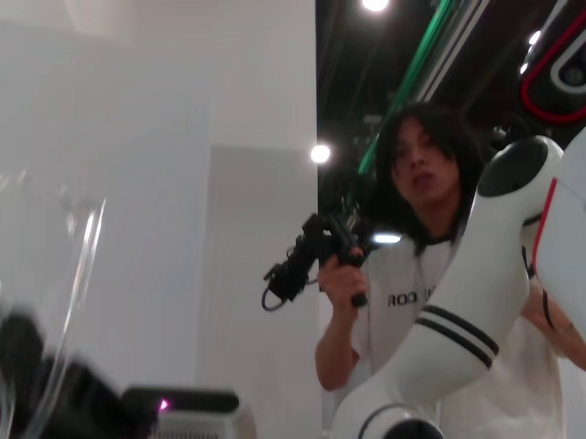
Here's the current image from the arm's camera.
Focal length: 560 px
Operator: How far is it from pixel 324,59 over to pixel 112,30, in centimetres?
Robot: approx 282.6cm
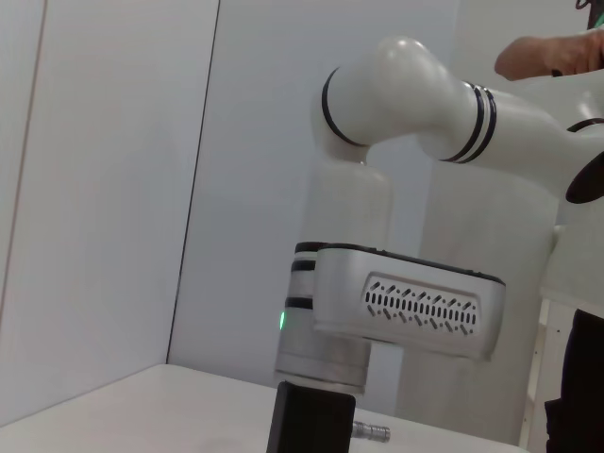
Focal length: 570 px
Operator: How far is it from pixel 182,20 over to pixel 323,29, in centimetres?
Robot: approx 22.4cm
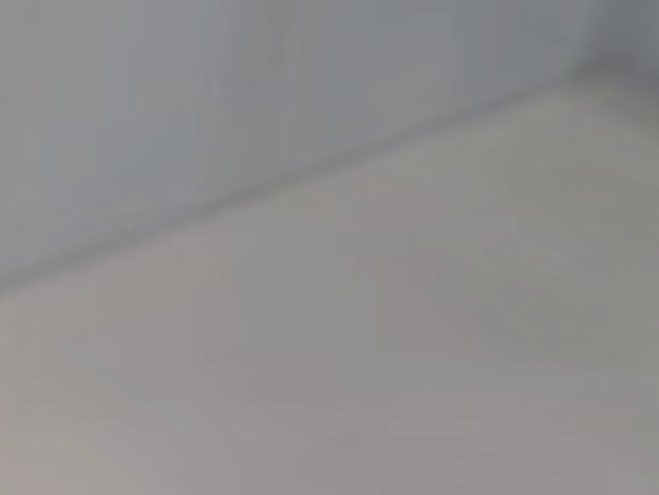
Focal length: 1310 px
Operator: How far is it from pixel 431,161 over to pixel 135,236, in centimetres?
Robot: approx 18.3cm
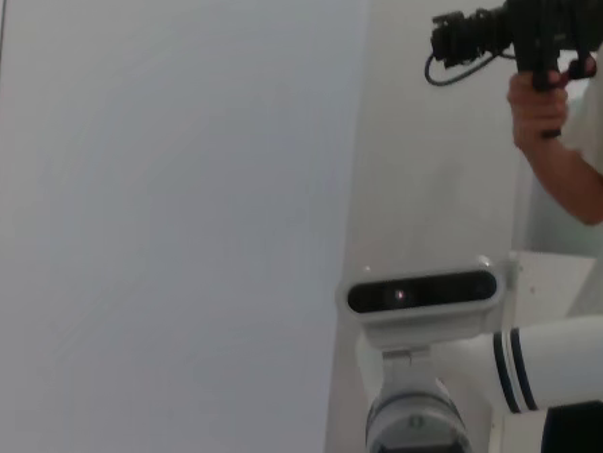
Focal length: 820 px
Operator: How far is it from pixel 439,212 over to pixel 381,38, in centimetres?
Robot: approx 32.9cm
